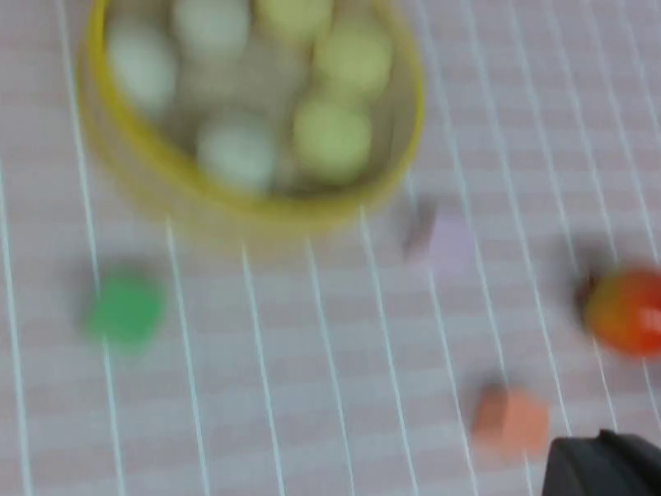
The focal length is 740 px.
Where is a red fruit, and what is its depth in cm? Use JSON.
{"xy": [637, 304], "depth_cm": 53.1}
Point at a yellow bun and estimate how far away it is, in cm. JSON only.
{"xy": [333, 125], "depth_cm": 48.6}
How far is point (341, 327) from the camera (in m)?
0.525
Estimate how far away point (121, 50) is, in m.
0.456
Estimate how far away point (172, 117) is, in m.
0.487
